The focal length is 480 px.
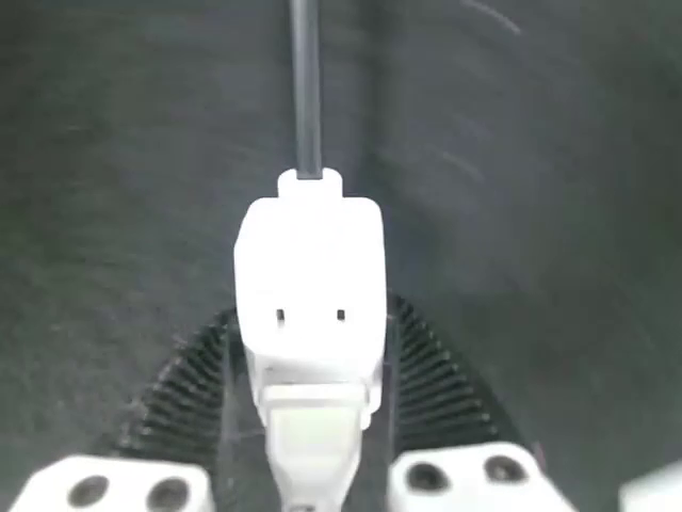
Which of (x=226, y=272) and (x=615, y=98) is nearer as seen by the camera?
(x=615, y=98)

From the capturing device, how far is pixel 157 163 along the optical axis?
0.373 feet

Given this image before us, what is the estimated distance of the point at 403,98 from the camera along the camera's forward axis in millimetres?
105

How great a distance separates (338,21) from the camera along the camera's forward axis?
0.10 metres

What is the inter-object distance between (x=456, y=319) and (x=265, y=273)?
58mm

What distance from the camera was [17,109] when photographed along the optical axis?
0.11 meters

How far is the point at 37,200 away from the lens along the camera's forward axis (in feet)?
0.39

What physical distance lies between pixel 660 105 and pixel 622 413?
0.09 metres

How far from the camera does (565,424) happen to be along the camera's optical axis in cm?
15.0

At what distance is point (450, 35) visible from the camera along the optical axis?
0.324 ft

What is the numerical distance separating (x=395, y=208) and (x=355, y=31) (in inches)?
1.59

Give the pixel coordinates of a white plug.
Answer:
(309,267)

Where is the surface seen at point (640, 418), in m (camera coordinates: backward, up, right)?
(-0.148, -0.052, 0.093)

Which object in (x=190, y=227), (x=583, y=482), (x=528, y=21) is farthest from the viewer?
(x=583, y=482)

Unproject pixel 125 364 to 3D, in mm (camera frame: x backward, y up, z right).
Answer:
(-143, -34, -62)

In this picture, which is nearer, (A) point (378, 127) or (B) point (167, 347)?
(A) point (378, 127)

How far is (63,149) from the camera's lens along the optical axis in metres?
0.11
